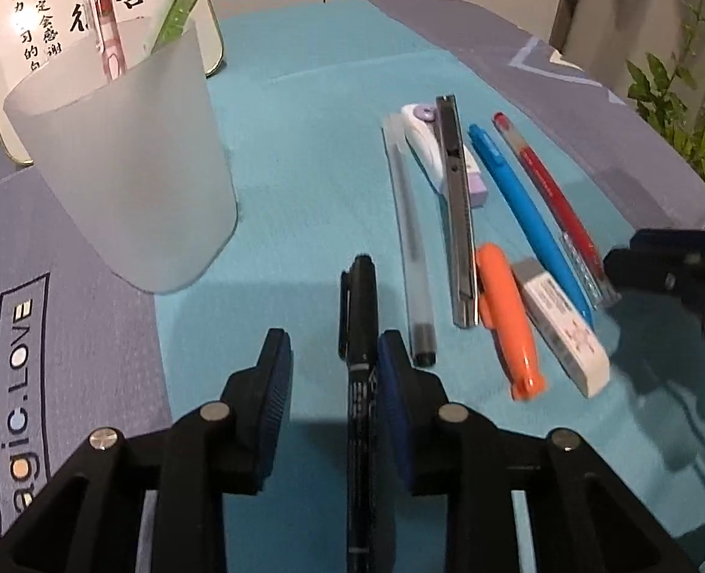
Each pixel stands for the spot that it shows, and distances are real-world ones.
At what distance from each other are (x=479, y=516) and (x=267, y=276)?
0.402 feet

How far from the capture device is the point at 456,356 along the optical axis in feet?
0.44

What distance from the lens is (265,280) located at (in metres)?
0.15

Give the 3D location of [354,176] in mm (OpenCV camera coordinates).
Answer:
(1, -56, 185)

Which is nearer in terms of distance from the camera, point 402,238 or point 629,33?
point 402,238

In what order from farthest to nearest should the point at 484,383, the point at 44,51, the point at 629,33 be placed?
the point at 629,33, the point at 44,51, the point at 484,383

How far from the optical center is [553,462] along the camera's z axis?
62mm

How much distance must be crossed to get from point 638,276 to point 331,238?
13.8 centimetres

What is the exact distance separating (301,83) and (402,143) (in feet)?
0.32

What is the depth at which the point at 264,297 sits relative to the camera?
14.7 cm

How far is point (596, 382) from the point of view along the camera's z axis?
0.399 ft

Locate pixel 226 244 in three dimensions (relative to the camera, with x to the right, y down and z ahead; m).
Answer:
(-0.056, -0.018, 0.160)

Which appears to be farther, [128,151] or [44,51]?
[44,51]

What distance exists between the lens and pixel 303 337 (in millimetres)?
139

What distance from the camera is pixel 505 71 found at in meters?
0.26

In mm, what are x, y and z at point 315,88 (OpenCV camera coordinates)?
(-24, -133, 229)

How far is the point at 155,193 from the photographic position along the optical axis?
0.11 m

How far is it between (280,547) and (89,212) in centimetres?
12.4

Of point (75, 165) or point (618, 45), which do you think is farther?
point (618, 45)

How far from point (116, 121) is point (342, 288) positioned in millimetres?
101

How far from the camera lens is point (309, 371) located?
5.18 inches

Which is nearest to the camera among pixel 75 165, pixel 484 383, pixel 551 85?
pixel 75 165

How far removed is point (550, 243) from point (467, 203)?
4.4cm
